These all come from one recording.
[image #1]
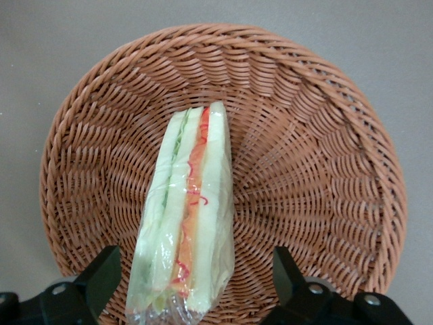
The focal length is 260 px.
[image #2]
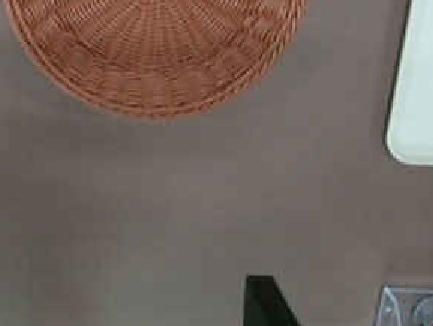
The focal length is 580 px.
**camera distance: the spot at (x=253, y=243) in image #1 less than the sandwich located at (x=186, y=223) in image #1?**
No

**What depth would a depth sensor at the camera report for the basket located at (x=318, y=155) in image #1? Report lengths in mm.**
225 millimeters

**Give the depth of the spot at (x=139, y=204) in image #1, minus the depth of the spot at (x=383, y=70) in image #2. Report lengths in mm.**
-392 millimeters

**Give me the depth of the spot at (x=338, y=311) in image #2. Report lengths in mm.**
777 millimeters

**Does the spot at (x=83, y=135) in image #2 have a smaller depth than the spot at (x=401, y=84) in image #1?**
No

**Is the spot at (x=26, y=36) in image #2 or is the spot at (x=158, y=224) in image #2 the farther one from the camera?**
The spot at (x=158, y=224) in image #2

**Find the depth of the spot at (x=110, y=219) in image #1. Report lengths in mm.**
270 millimeters

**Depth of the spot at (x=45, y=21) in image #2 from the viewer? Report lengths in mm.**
558 millimeters

